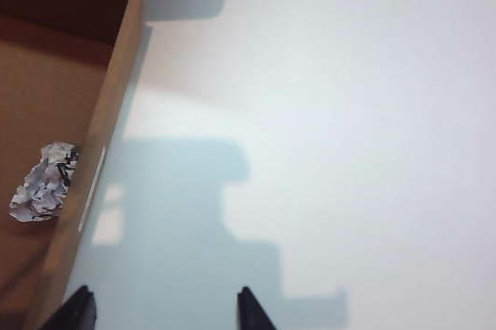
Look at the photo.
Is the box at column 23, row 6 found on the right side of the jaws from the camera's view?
No.
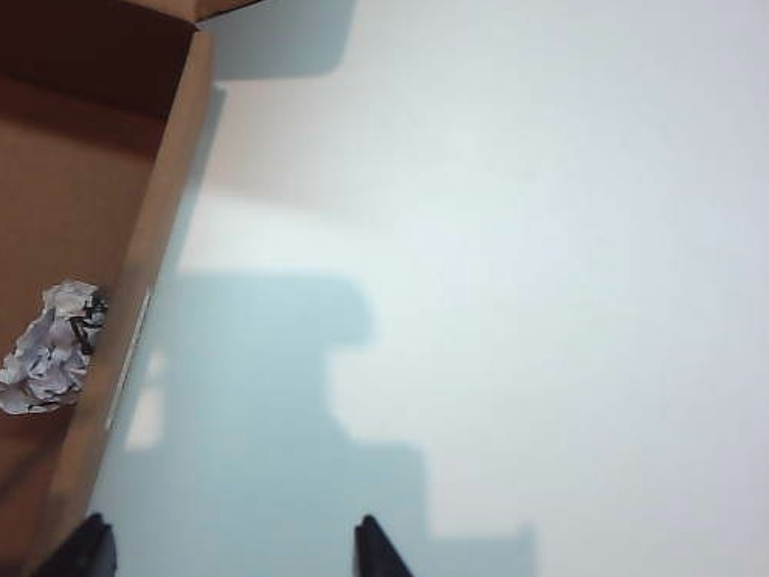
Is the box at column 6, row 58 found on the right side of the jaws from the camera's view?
No.
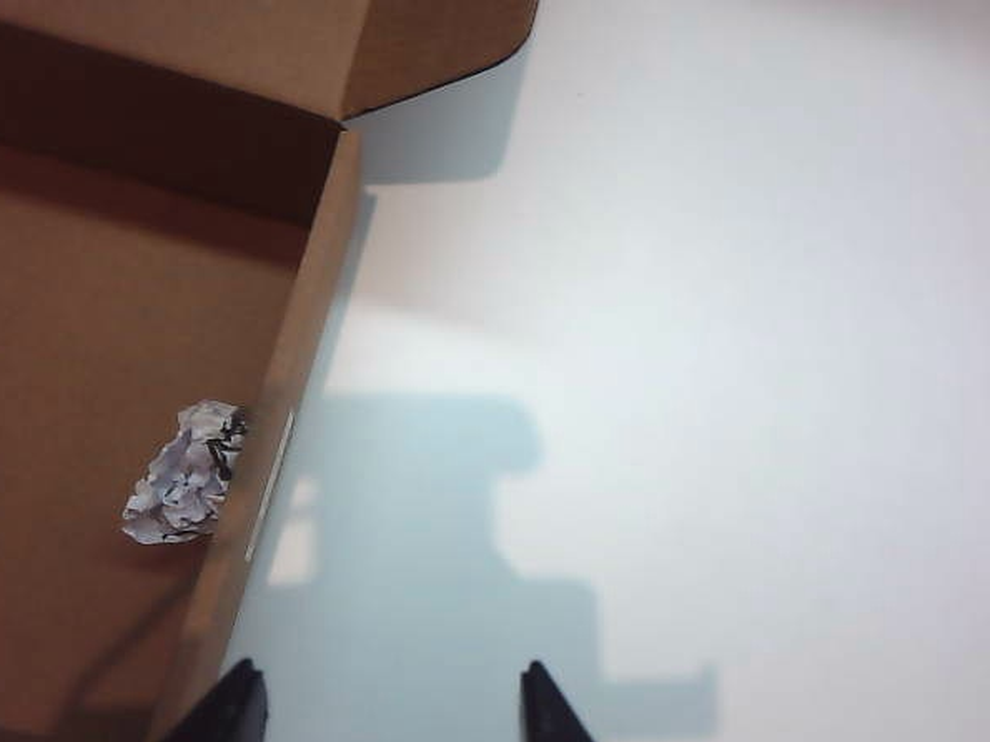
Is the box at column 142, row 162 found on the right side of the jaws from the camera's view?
No.
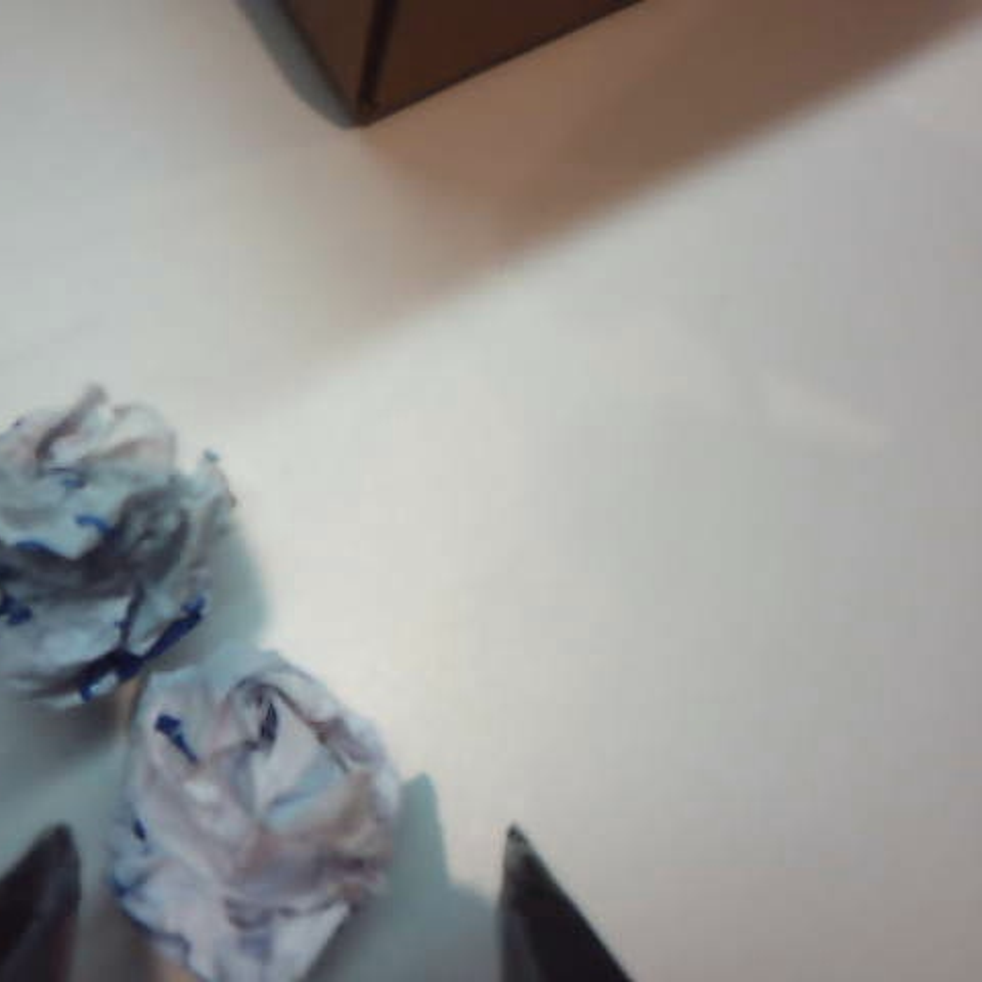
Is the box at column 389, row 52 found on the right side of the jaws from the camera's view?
Yes.
